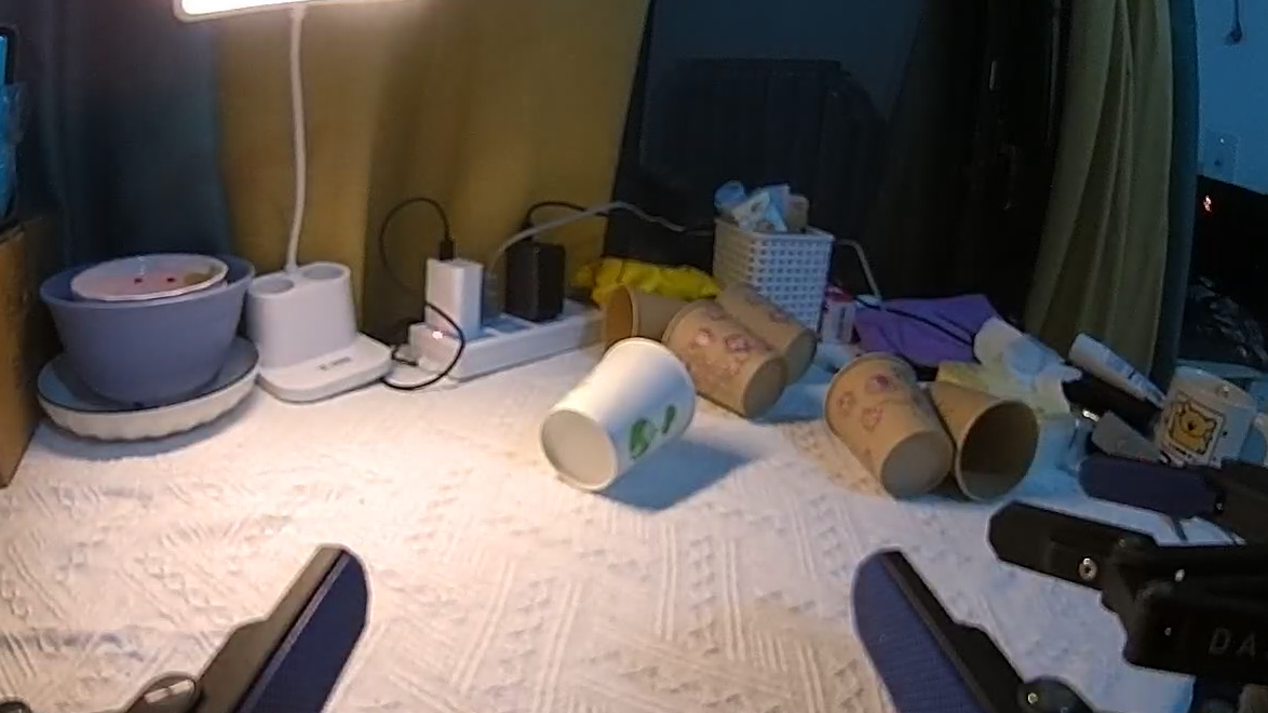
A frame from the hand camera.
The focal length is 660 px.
Turn this picture upside down. Is the power strip then on the left or right of the white desk lamp?

left

Is this statement true or false: the white desk lamp is not to the right of the white paper cup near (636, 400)?

true

